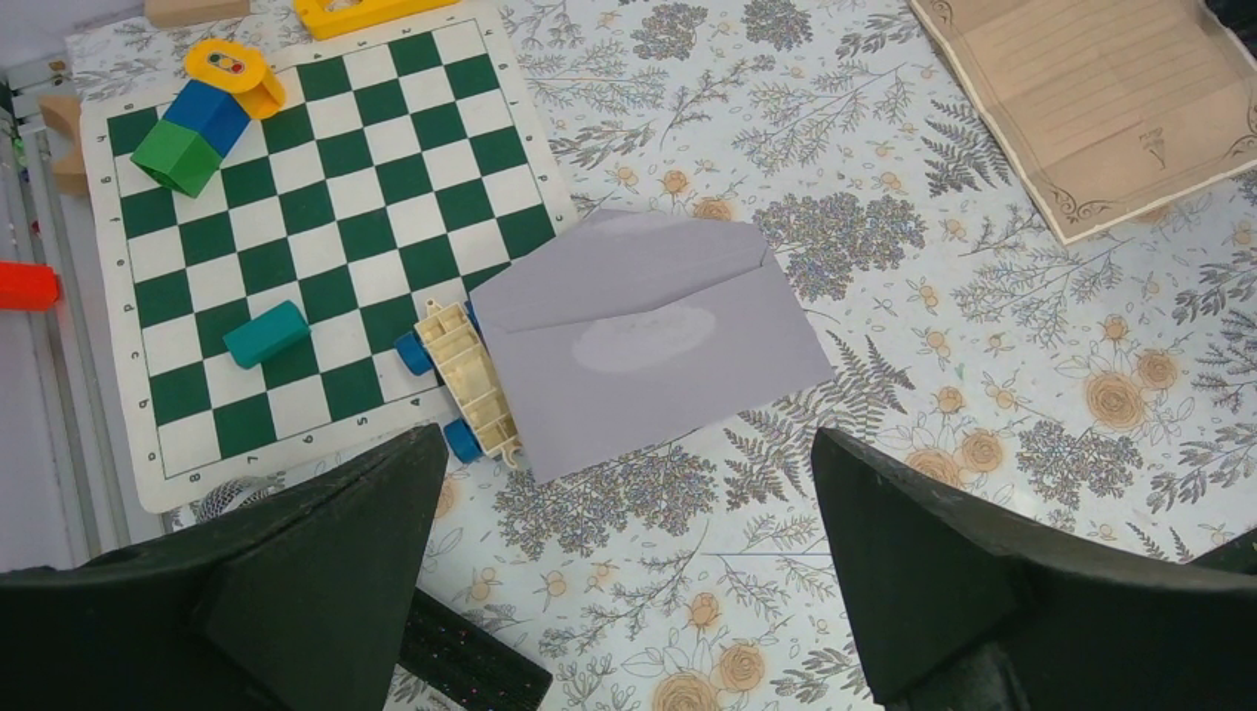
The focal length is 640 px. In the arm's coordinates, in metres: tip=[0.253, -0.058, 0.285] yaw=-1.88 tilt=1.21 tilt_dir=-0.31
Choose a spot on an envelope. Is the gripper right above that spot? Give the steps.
Envelope: pixel (648, 329)
Where the gripper would land: (622, 531)
Gap right in the picture ≈ 0.015 m
Gap up in the picture ≈ 0.123 m
Picture right, in the arm's axes = (cos(yaw), sin(yaw)) = (cos(-1.88), sin(-1.88)) = (-0.304, -0.953)
Picture up, in the arm's axes = (-sin(yaw), cos(yaw)) = (0.953, -0.304)
Move = gap right × picture right + gap up × picture up = 0.015 × (-0.304, -0.953) + 0.123 × (0.953, -0.304) = (0.113, -0.052) m
Target = tip + move = (0.253, -0.058) + (0.113, -0.052) = (0.366, -0.110) m
Distance to move = √(0.113² + (-0.052)²) = 0.124 m
Lined up (within 0.02 m)? 0.124 ≥ 0.02, so no
